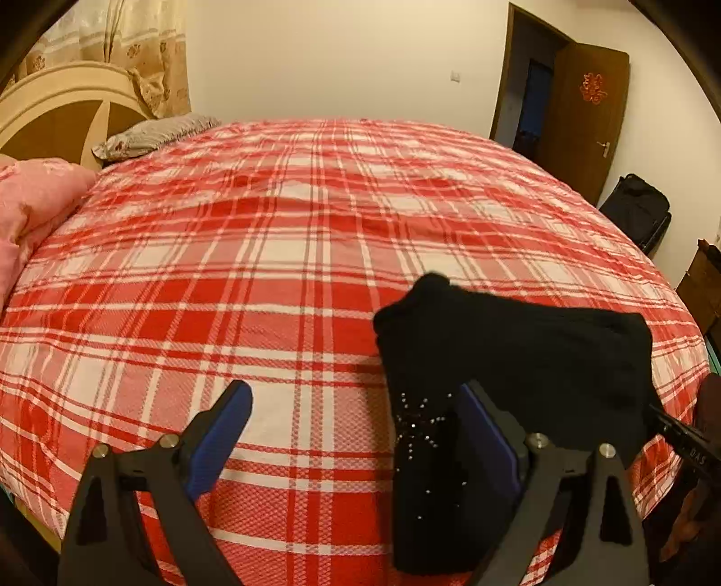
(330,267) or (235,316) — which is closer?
(235,316)

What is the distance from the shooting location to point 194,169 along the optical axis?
1.477 ft

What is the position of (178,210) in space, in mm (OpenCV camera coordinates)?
(-245, -137, 316)

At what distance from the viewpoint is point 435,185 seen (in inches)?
17.27

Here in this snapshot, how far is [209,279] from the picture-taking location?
8.55 inches

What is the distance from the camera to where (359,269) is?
24.2 centimetres

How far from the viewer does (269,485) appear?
0.391ft

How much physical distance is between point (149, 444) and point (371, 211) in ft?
1.092

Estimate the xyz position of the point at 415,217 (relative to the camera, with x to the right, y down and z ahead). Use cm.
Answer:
(8.0, -11.4, 33.2)

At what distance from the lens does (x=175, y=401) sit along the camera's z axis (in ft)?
0.463

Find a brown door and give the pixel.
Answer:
(581, 112)

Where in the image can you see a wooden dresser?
(703,279)

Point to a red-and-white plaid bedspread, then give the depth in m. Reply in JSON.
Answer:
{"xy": [271, 279], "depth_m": 0.222}

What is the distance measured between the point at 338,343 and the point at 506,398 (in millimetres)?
112

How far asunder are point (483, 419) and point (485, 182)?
0.539m

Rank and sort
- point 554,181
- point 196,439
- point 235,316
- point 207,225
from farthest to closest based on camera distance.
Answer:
point 554,181
point 207,225
point 235,316
point 196,439

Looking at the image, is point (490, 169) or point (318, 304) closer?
point (318, 304)

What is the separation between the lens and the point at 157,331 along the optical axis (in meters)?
0.173

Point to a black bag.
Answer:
[638, 212]

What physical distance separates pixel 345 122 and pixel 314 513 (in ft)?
4.046

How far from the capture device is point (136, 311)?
0.185 metres

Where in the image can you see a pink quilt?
(32, 198)

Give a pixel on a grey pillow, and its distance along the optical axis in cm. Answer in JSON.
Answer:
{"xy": [153, 135], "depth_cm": 67.0}
